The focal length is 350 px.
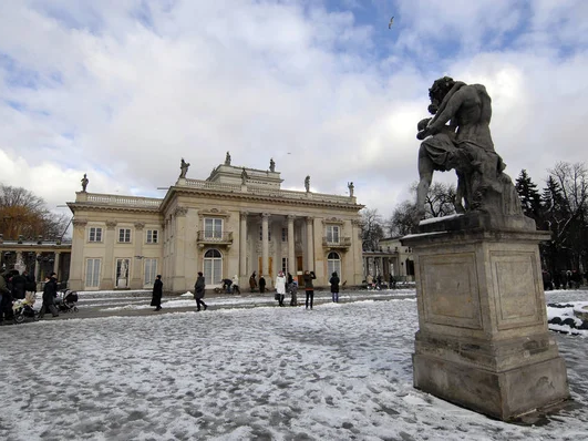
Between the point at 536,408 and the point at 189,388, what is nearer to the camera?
the point at 536,408

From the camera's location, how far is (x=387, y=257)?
5844 cm

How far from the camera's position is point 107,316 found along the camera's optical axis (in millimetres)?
13402

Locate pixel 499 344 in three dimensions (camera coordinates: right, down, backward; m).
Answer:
(2.02, 1.21, -3.44)

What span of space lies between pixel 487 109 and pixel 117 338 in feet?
28.8

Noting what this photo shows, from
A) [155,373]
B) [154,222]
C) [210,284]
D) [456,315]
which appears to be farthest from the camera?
[154,222]

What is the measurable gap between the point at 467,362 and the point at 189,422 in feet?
9.43

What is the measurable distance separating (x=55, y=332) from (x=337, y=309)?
9.89 meters

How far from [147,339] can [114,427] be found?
5086 mm

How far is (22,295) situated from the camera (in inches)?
502

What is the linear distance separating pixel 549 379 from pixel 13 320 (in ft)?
49.0

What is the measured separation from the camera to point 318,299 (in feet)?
72.1

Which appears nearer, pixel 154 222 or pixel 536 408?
pixel 536 408

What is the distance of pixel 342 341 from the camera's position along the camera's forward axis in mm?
7293

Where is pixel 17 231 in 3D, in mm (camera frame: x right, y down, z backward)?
(-42209, 1618, -52906)

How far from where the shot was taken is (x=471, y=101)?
4213 mm

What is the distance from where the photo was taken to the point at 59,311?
15.4 meters

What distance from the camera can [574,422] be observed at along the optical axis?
316 centimetres

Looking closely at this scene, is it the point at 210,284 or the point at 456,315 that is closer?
the point at 456,315

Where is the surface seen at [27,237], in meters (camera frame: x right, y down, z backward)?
(-41.62, 2.69, -54.13)

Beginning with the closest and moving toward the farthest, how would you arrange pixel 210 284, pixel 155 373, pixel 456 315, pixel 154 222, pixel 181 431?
pixel 181 431 < pixel 456 315 < pixel 155 373 < pixel 210 284 < pixel 154 222

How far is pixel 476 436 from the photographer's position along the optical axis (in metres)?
2.95

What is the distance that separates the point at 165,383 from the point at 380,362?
3135mm
